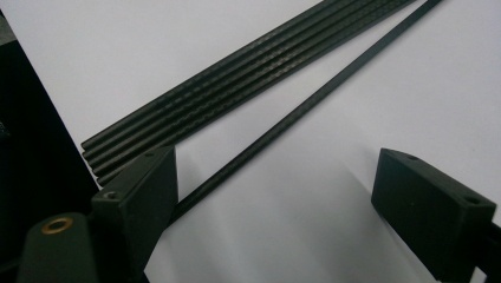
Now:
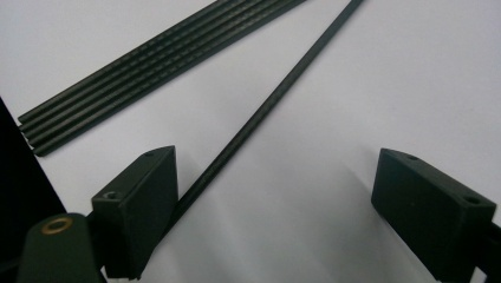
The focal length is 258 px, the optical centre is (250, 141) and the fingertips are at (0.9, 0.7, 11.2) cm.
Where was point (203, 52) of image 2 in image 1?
[244, 95]
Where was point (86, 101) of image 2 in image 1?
[137, 136]
